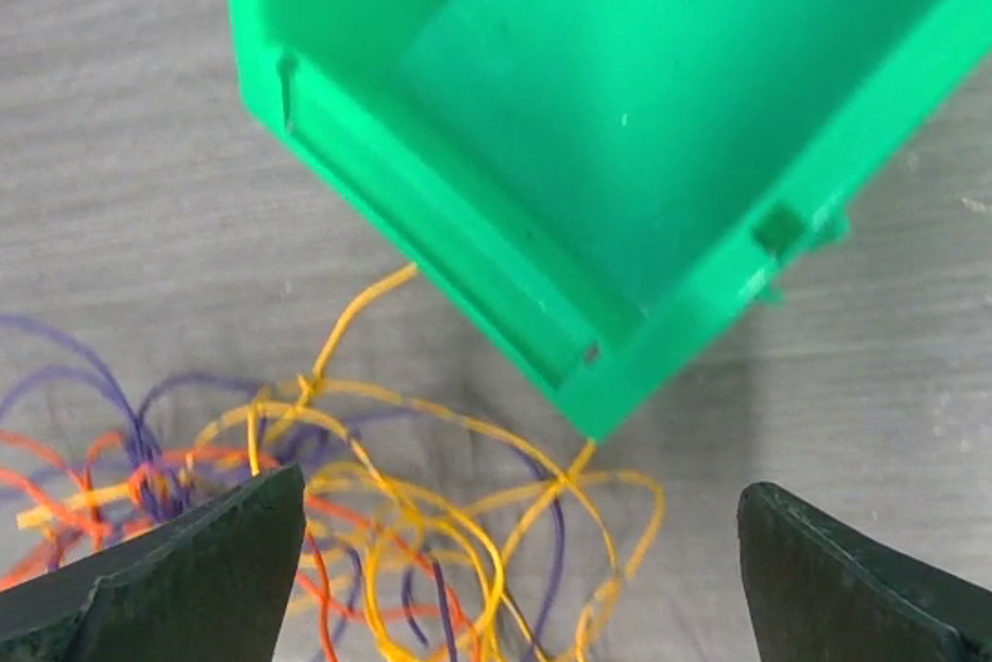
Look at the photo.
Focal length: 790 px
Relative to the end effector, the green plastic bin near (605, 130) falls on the right.
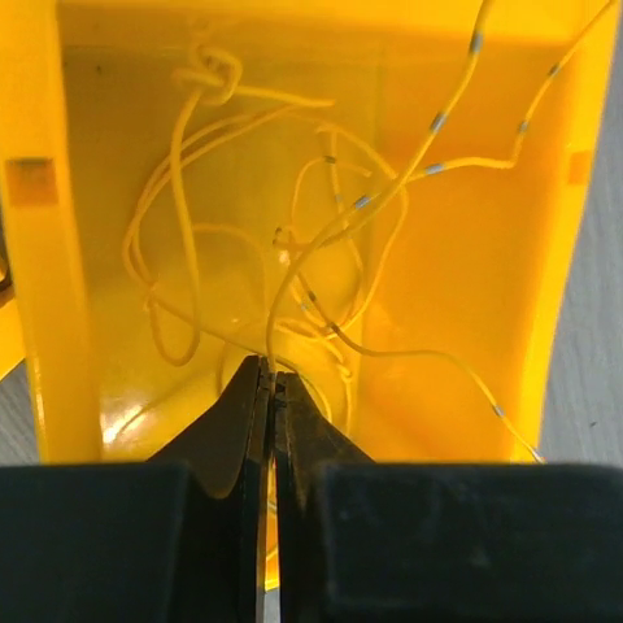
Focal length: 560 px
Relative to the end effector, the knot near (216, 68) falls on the left.
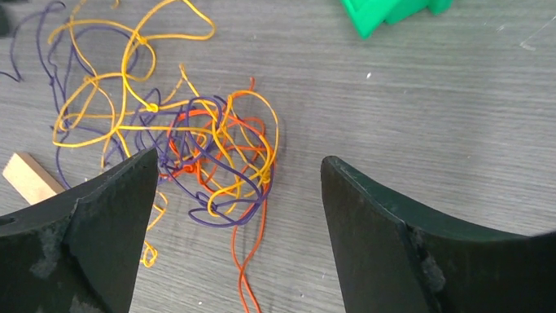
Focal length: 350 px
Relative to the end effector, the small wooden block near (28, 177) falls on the left.
